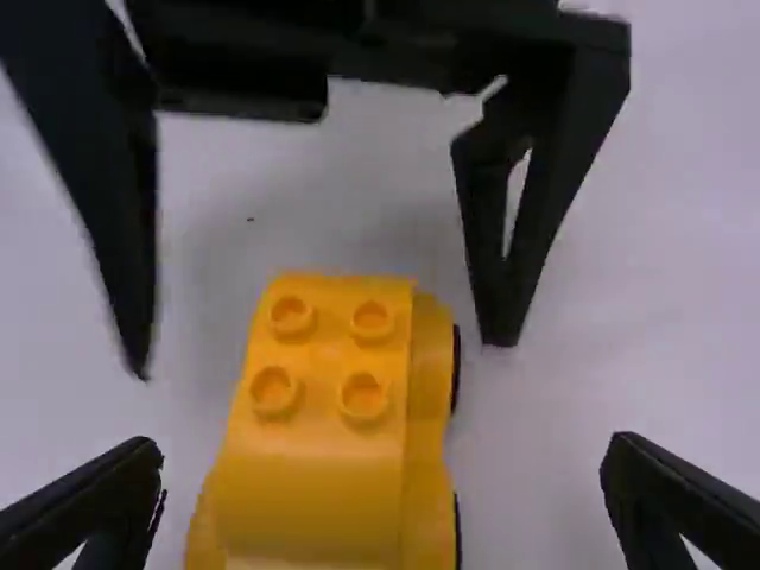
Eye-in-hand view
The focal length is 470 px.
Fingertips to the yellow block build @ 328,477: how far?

0.6 in

